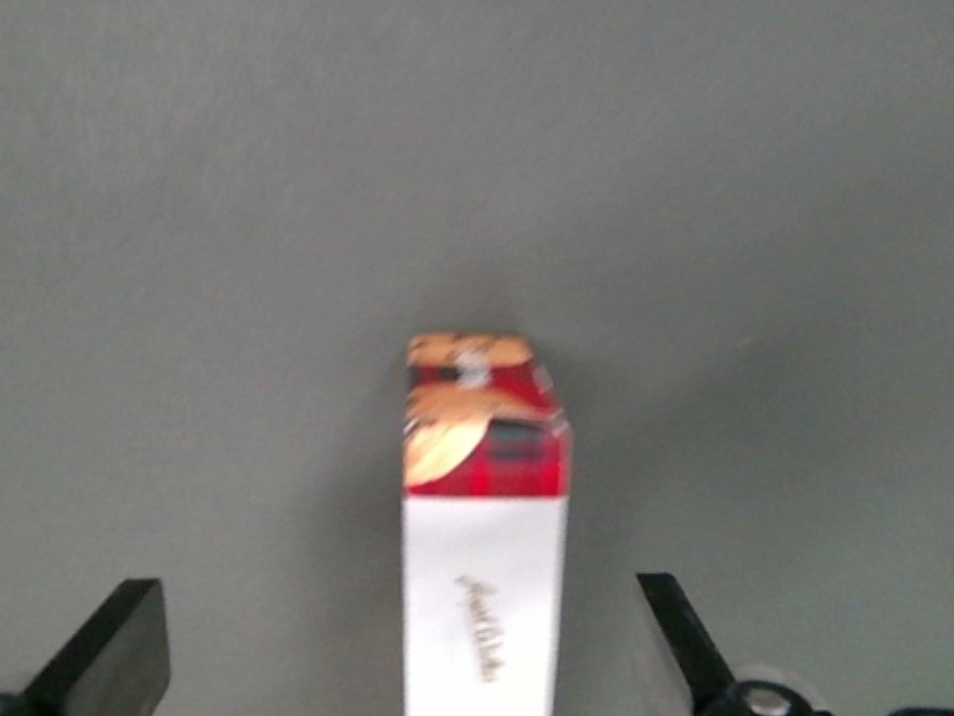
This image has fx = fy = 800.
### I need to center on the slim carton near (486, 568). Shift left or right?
right

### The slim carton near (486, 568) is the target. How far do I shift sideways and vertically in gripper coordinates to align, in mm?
right by 21 millimeters, then down by 20 millimeters

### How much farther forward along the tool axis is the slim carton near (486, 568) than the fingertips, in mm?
~44 millimeters

